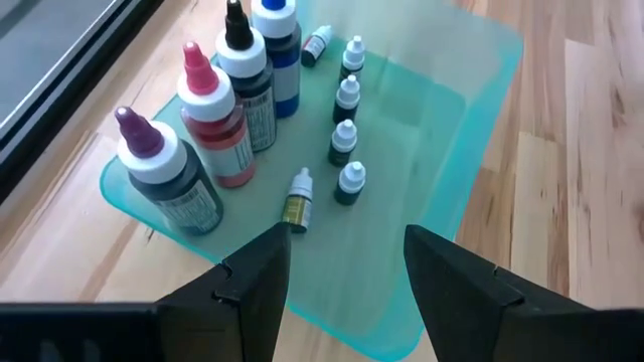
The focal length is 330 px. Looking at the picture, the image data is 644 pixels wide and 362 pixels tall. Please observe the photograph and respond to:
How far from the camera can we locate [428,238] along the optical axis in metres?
0.093

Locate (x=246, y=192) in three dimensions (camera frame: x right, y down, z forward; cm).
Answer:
(-5.9, 0.6, 24.7)

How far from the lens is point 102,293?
0.210 meters

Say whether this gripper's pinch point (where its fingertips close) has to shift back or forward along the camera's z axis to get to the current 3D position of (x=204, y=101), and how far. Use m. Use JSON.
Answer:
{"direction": "forward", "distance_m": 0.056}

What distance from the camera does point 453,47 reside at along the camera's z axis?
33.0 cm

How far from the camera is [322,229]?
24.0cm

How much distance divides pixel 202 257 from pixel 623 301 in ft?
0.996

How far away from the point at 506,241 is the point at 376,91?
0.167 meters

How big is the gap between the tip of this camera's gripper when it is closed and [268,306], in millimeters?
43

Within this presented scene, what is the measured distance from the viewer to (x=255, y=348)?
0.065 metres

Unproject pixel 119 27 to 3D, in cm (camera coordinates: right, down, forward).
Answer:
(-18.3, -14.1, 28.9)

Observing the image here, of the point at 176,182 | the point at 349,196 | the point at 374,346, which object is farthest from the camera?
the point at 349,196

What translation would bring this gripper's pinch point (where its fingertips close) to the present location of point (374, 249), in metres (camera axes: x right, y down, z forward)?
(0.027, 0.028, 0.127)

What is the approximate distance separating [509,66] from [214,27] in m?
0.296

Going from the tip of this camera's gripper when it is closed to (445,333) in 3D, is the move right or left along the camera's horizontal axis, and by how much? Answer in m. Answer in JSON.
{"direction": "right", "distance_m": 0.020}

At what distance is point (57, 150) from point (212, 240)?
145 millimetres

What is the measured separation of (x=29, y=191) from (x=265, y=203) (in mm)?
170

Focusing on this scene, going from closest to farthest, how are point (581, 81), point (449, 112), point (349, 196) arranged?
point (349, 196), point (449, 112), point (581, 81)

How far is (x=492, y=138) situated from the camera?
28.7cm

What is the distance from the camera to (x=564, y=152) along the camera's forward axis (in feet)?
0.941

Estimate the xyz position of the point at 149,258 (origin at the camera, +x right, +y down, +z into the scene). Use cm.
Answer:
(-11.9, 5.1, 22.1)

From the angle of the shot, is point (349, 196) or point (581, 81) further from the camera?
point (581, 81)

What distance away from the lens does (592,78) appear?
32.8 centimetres

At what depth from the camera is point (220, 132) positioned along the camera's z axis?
0.601 feet

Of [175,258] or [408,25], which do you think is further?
[408,25]

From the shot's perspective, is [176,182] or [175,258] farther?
[175,258]

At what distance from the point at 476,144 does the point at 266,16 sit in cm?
20.0
